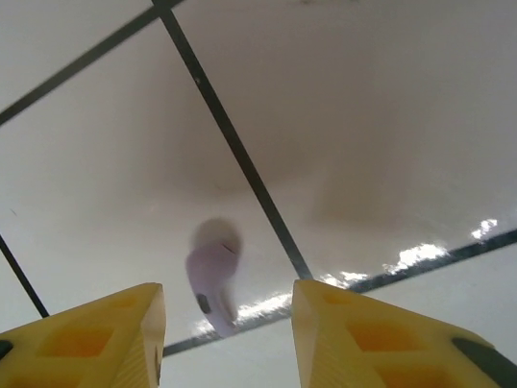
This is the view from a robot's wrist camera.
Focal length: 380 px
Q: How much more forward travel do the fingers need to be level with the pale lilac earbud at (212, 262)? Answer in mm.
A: Approx. 27mm.
